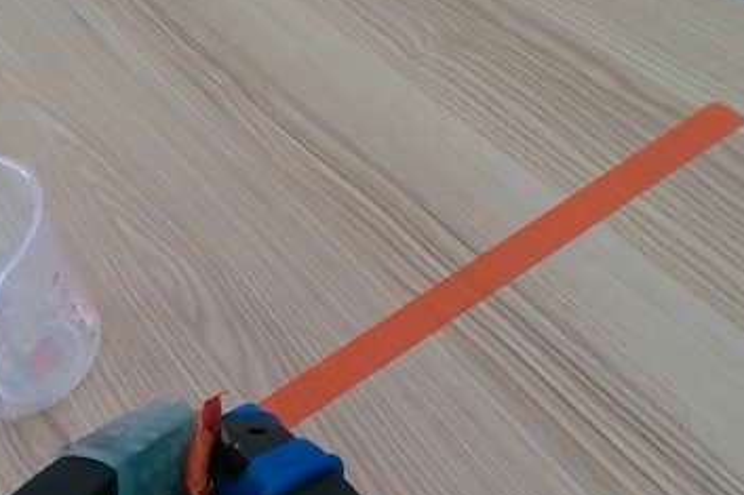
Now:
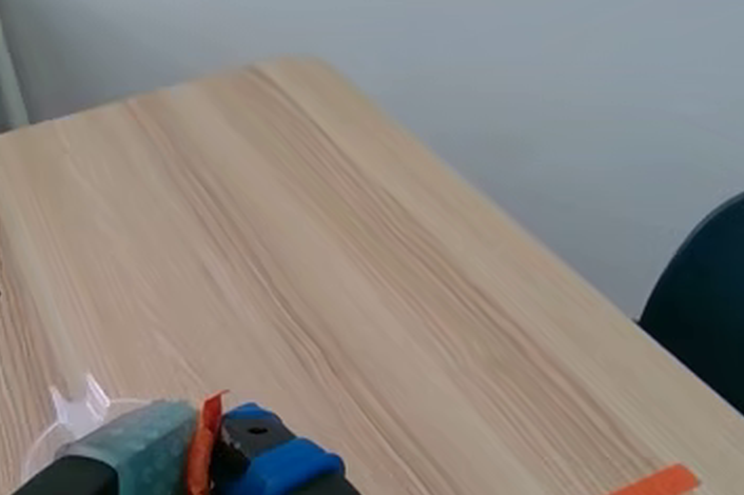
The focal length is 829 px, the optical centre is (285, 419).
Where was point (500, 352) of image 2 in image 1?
[458, 24]
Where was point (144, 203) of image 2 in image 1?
out of view
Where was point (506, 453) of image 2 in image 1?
[480, 142]
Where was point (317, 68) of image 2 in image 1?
out of view
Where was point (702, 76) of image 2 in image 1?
out of view
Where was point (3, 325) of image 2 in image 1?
out of view
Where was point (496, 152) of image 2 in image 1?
out of view
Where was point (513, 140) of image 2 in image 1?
out of view
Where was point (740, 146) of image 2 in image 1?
out of view
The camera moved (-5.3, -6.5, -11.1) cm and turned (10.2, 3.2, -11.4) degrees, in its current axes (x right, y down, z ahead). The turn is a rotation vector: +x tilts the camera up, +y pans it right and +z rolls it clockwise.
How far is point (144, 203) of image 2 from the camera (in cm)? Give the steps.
In image 1: out of view, so can't triangulate
Estimated depth ≈ 75.0 cm
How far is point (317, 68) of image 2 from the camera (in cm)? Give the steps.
In image 1: out of view, so can't triangulate
Estimated depth ≈ 90.1 cm
